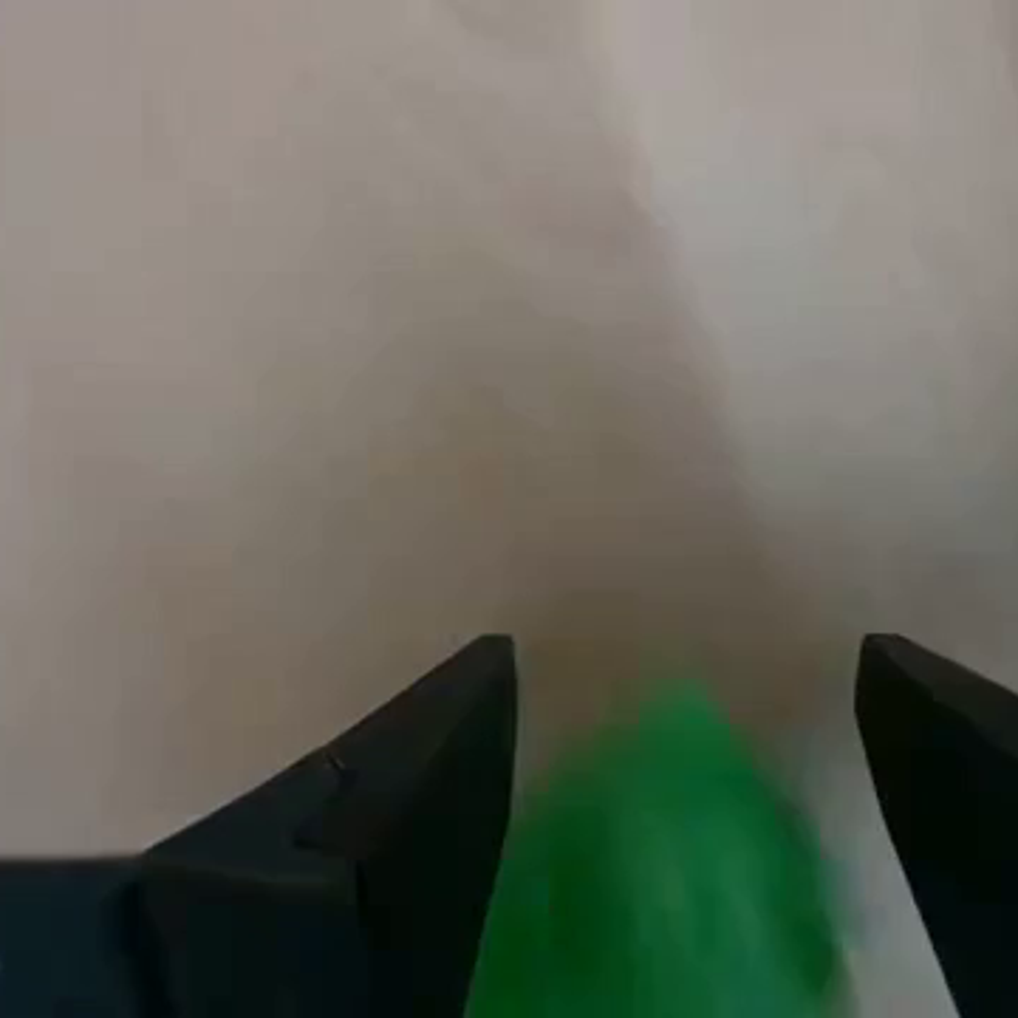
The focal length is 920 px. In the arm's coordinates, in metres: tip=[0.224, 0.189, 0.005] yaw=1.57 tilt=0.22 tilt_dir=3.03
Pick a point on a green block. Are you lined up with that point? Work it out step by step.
Green block: pixel (663, 821)
Going straight down, the gripper lands at: (678, 647)
Gap right in the picture ≈ -0.002 m
Gap up in the picture ≈ -0.021 m
Picture right, in the arm's axes = (cos(yaw), sin(yaw)) = (cos(1.57), sin(1.57)) = (0.001, 1.000)
Picture up, in the arm's axes = (-sin(yaw), cos(yaw)) = (-1.000, 0.001)
Move = gap right × picture right + gap up × picture up = -0.002 × (0.001, 1.000) + (-0.021) × (-1.000, 0.001) = (0.021, -0.002) m
Goal = tip + move = (0.224, 0.189) + (0.021, -0.002) = (0.245, 0.187) m
Length of the move = √(0.021² + (-0.002)²) = 0.021 m
Lined up (within 0.02 m)? 0.021 ≥ 0.02, so no
